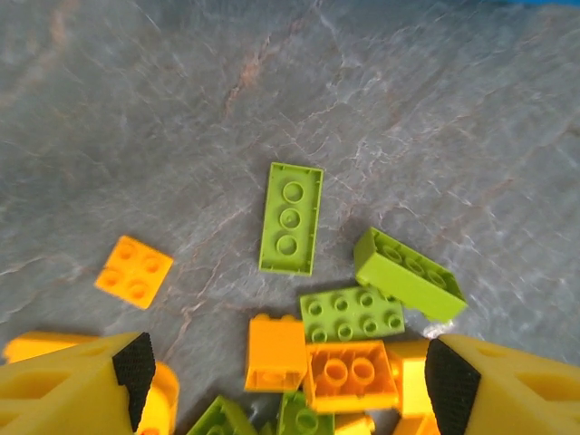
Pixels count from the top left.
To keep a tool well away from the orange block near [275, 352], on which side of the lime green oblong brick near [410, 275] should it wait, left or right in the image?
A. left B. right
B
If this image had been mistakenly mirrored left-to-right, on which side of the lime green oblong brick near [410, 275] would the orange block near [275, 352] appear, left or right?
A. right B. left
A
